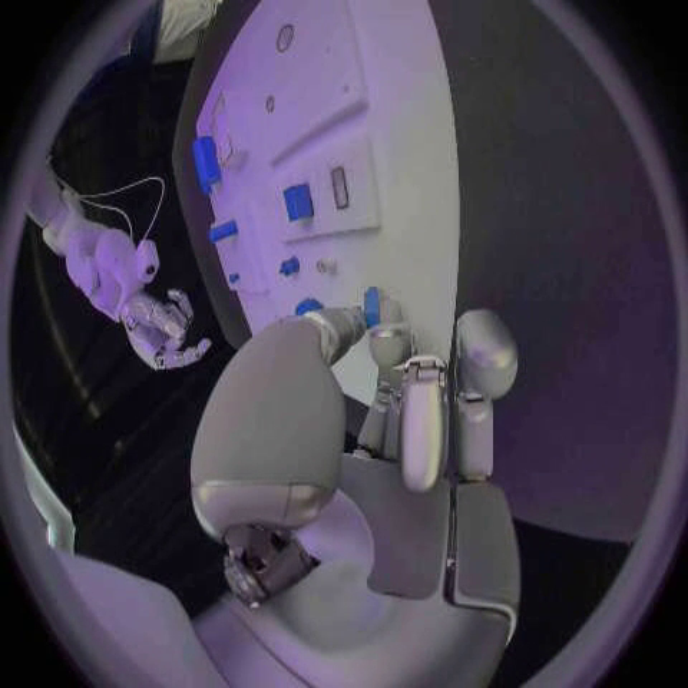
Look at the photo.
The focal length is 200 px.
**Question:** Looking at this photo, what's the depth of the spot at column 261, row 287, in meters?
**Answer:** 0.263

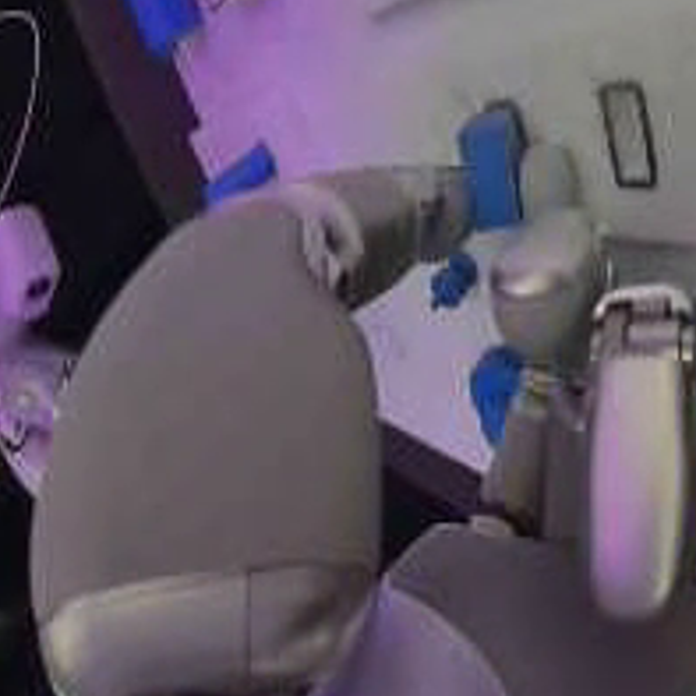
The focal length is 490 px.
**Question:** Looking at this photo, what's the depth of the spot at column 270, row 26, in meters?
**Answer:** 0.194

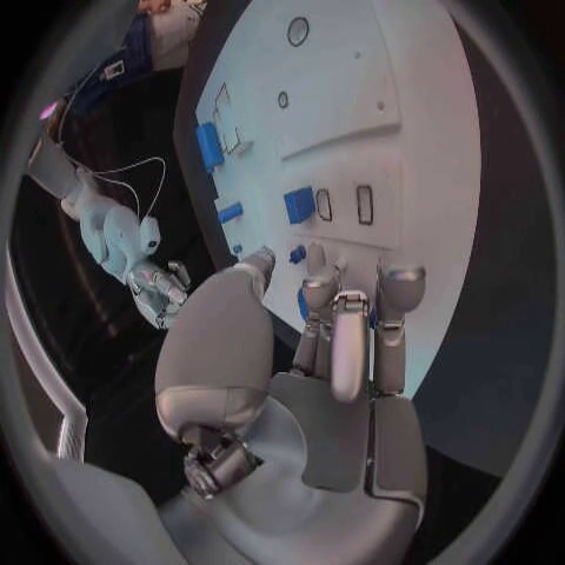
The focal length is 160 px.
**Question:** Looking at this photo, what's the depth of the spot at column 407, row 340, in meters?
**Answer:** 0.127

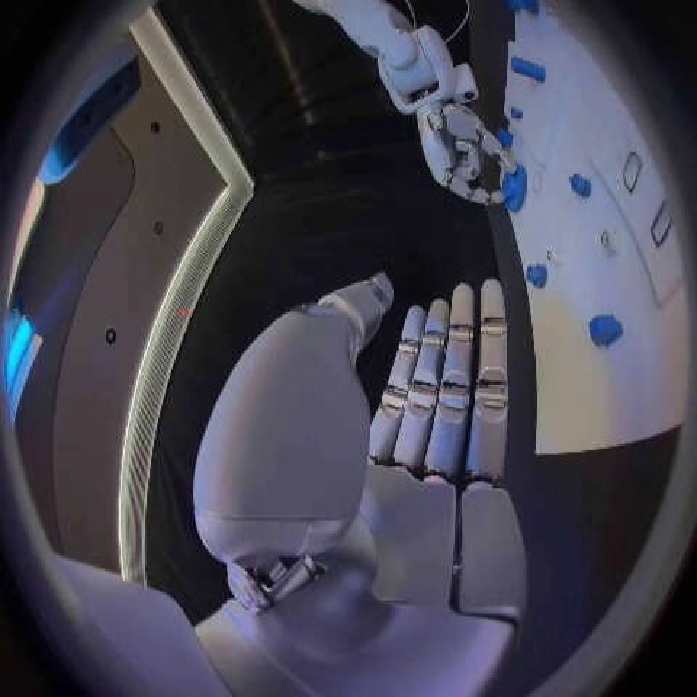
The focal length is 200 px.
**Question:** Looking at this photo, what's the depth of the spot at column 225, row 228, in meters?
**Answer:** 1.301

